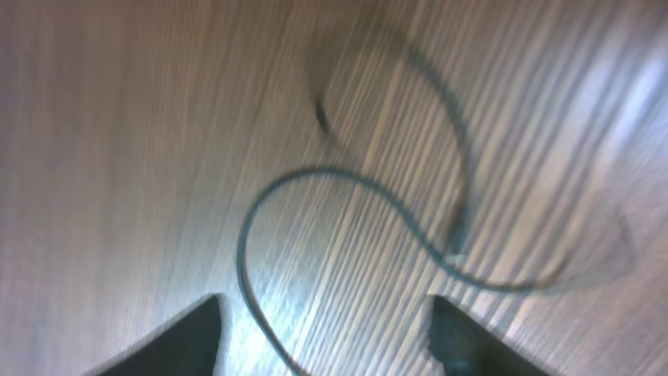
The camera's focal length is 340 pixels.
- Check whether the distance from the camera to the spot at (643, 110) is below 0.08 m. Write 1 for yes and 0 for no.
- 0
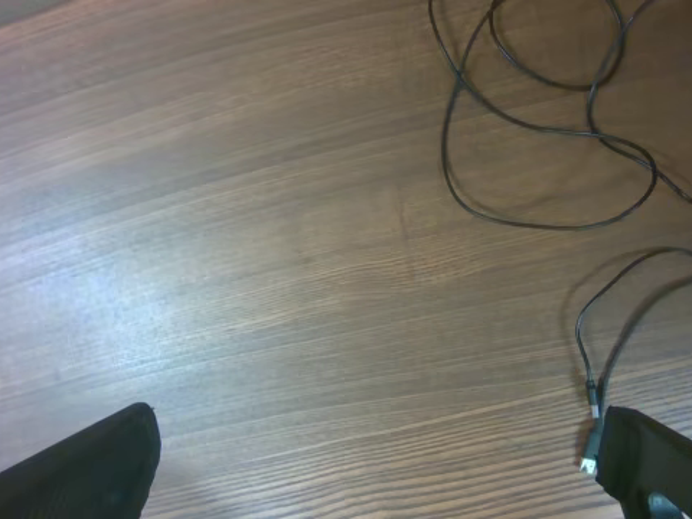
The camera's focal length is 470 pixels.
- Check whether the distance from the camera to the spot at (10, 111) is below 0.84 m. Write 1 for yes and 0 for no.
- 1
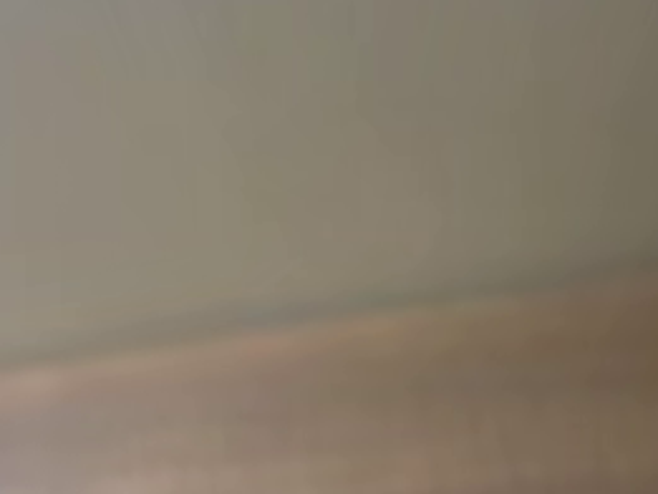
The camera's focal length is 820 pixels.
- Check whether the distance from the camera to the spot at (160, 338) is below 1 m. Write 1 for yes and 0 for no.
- 1
